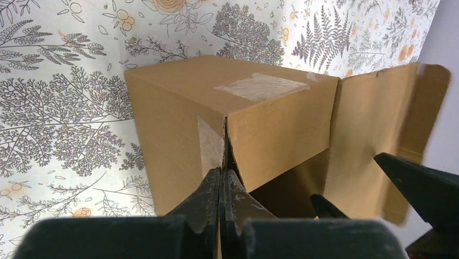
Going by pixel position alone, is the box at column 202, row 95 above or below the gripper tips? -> Above
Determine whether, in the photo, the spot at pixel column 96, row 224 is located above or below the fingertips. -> Below
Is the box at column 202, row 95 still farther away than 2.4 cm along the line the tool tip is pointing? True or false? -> True
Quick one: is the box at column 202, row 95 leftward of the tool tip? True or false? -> True
